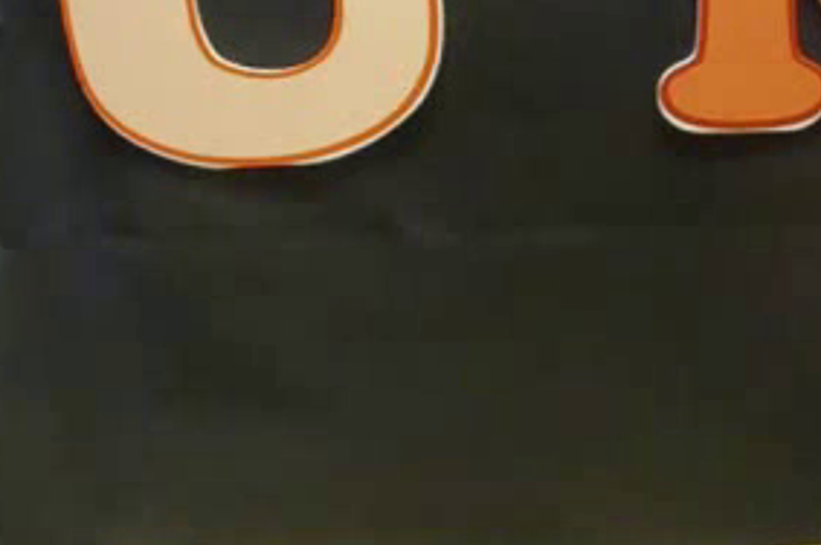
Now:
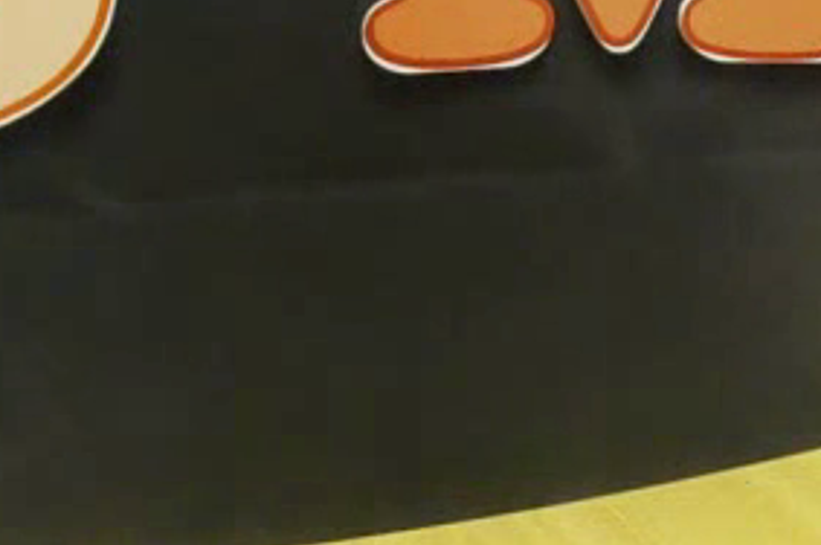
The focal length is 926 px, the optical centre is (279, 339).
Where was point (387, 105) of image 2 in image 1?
[680, 158]
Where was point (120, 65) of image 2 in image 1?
[440, 108]
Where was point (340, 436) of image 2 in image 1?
[617, 458]
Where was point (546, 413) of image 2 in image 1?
[807, 455]
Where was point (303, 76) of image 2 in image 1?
[602, 125]
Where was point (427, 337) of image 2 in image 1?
[705, 374]
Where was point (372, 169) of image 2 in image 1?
[667, 216]
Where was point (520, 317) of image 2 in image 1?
[791, 362]
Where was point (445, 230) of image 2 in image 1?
[729, 275]
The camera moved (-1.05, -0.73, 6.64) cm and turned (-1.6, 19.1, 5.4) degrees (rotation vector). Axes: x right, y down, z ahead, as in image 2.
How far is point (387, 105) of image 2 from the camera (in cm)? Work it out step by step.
Same point in image 1: (680, 158)
Lens distortion: too large to triangulate
Depth by eye ≈ 51.2 cm
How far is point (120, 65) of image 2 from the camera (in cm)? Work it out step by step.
Same point in image 1: (440, 108)
Lens distortion: too large to triangulate
Depth by eye ≈ 48.8 cm
